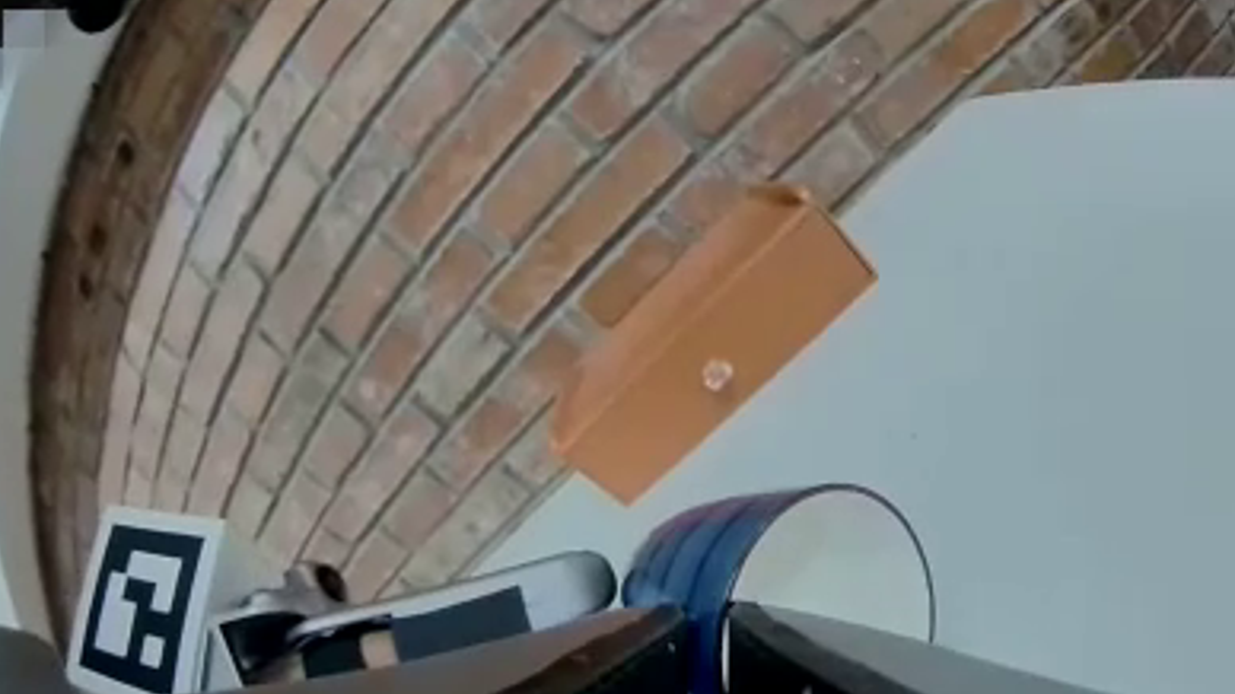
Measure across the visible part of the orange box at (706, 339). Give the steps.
Actual span ≈ 23.5 cm
Edges: (576, 470), (828, 218)
Span in the image = √((828 − 576)² + (470 − 218)²) = 356 px
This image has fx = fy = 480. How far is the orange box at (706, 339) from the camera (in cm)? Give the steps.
Distance from the camera = focal length × actual span ÷ span in the image = 480 × 23.5 ÷ 356 = 31.7 cm
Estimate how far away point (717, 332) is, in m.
0.30
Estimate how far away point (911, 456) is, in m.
0.19
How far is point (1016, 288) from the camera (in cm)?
20.0
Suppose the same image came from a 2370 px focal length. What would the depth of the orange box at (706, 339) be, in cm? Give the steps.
Distance from the camera = focal length × actual span ÷ span in the image = 2370 × 23.5 ÷ 356 = 156.4 cm
